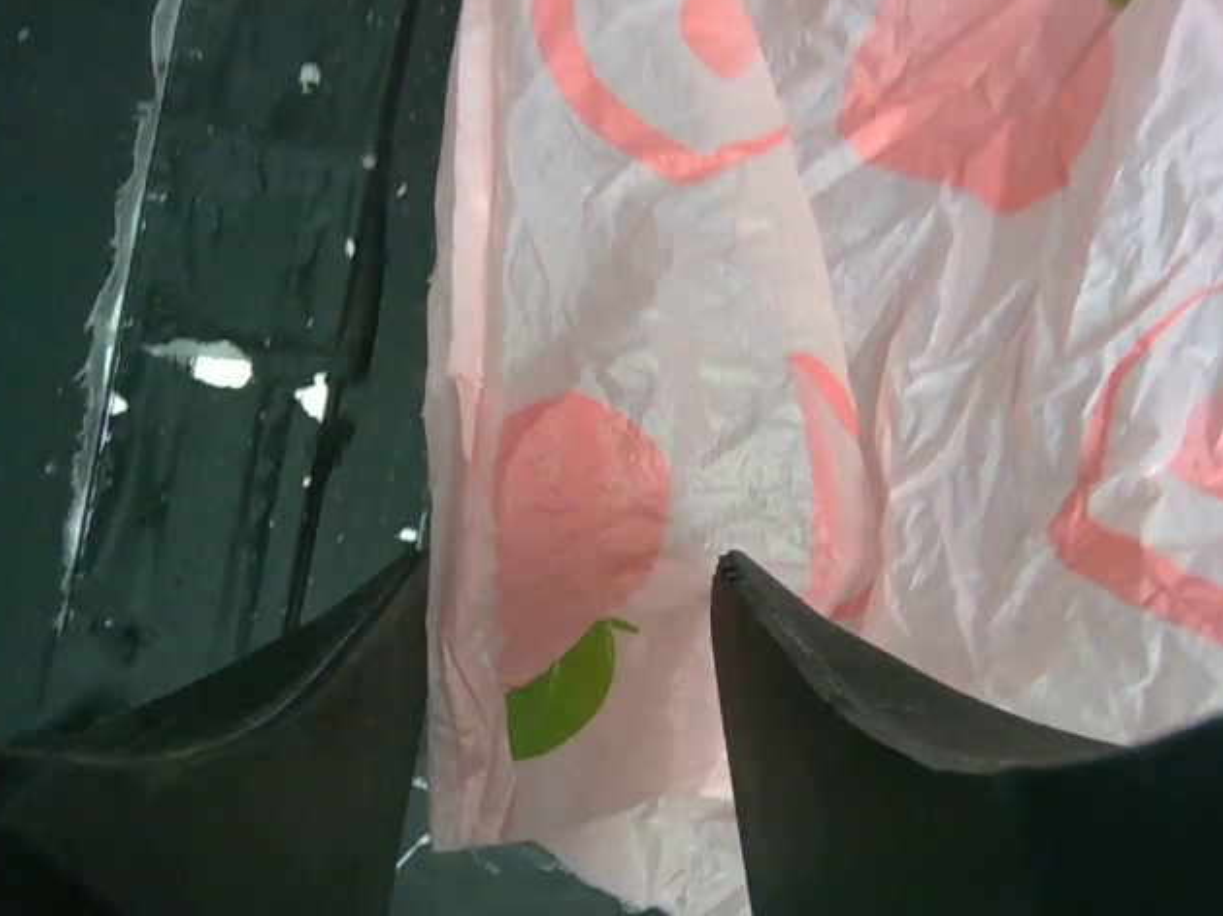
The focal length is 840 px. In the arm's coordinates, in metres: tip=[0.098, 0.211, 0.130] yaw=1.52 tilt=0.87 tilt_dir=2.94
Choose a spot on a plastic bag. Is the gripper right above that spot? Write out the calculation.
Plastic bag: pixel (921, 305)
Going straight down, the gripper lands at: (567, 563)
Error right in the picture ≈ 0.081 m
Error up in the picture ≈ 0.052 m
Picture right, in the arm's axes = (cos(yaw), sin(yaw)) = (cos(1.52), sin(1.52)) = (0.051, 0.999)
Picture up, in the arm's axes = (-sin(yaw), cos(yaw)) = (-0.999, 0.051)
Move = error right * picture right + error up * picture up = 0.081 * (0.051, 0.999) + 0.052 * (-0.999, 0.051) = (-0.048, 0.084) m
Target = tip + move = (0.098, 0.211) + (-0.048, 0.084) = (0.050, 0.295) m
Distance to move = sqrt((-0.048)^2 + 0.084^2) = 0.097 m
Lined up (within 0.02 m)? 0.097 >= 0.02, so no
